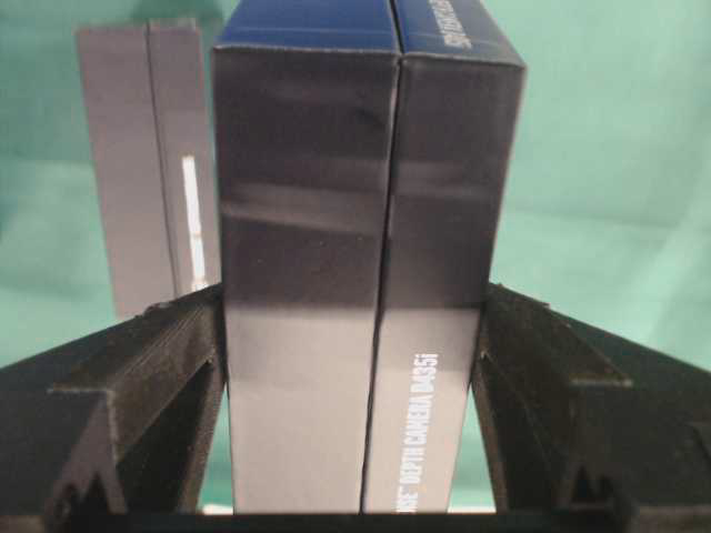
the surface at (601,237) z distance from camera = 17.7 inches
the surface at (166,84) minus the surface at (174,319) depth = 7.7 inches
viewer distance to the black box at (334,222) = 4.7 inches
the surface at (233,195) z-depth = 4.5 inches
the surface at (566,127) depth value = 16.7 inches
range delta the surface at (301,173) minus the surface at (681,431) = 1.3 inches
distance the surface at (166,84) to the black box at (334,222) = 8.9 inches
